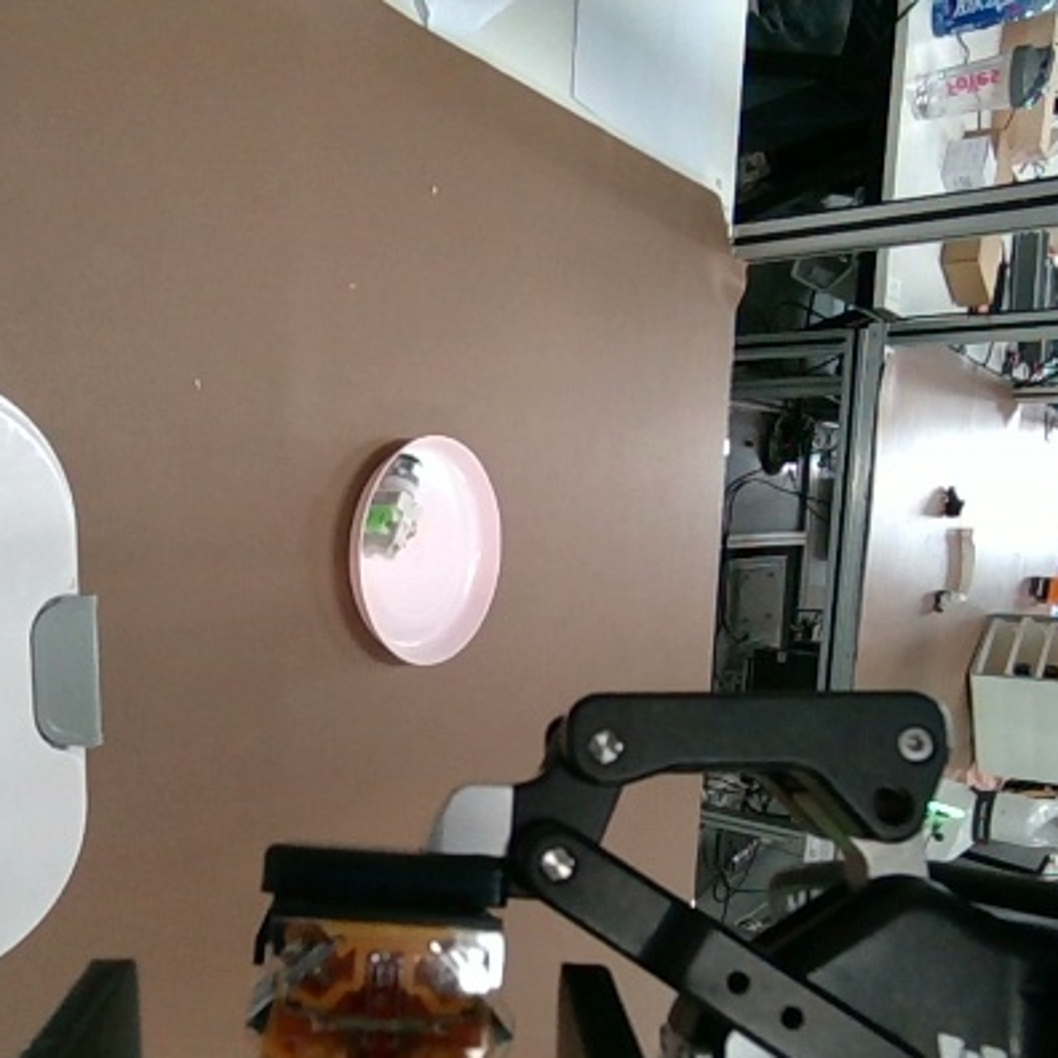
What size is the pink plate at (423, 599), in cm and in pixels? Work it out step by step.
True size: about 17.6 cm
Edge pixels: (426, 439), (426, 663)
Size in the image = 663 - 439 = 224 px
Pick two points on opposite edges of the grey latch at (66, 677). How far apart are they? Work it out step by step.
True size: about 6.1 cm
Edge pixels: (66, 597), (66, 746)
Size in the image = 746 - 597 = 149 px
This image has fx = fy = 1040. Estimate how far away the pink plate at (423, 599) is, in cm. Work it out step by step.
Distance from the camera = focal length * true size / size in the image = 1040 * 17.6 / 224 = 81.7 cm
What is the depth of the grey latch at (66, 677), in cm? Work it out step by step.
Distance from the camera = focal length * true size / size in the image = 1040 * 6.1 / 149 = 42.6 cm
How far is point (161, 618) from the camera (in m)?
0.644
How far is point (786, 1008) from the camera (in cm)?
13.1
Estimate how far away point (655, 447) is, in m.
1.133
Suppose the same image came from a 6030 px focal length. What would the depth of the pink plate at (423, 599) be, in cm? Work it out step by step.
Distance from the camera = focal length * true size / size in the image = 6030 * 17.6 / 224 = 473.8 cm
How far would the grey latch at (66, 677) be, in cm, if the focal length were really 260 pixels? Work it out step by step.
Distance from the camera = focal length * true size / size in the image = 260 * 6.1 / 149 = 10.6 cm
